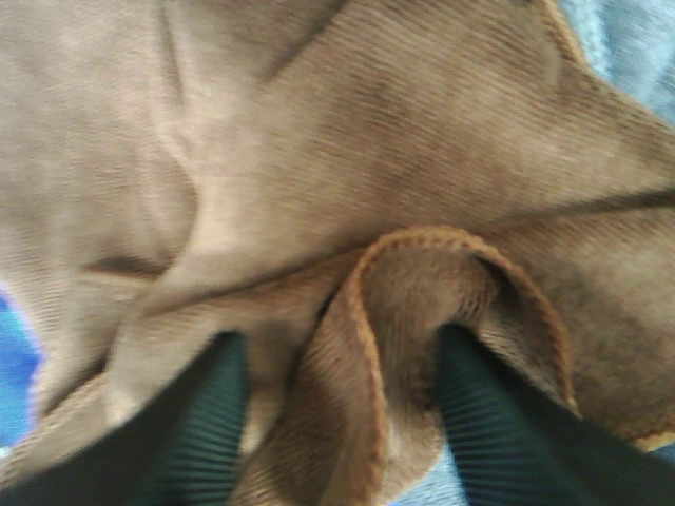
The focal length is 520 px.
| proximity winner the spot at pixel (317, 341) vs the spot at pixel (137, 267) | the spot at pixel (317, 341) |
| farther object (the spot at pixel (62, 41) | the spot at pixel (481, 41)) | the spot at pixel (62, 41) |
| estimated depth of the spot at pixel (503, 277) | 109 millimetres |
